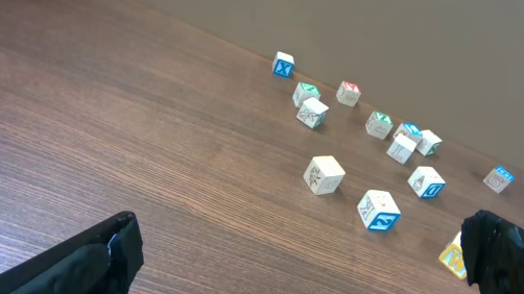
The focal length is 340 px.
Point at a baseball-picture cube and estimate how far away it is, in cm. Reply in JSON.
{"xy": [426, 181], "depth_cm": 44.0}
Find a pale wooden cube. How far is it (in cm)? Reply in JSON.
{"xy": [324, 174], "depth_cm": 36.1}
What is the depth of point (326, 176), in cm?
36.1
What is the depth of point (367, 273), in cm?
31.1
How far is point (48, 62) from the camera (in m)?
0.37
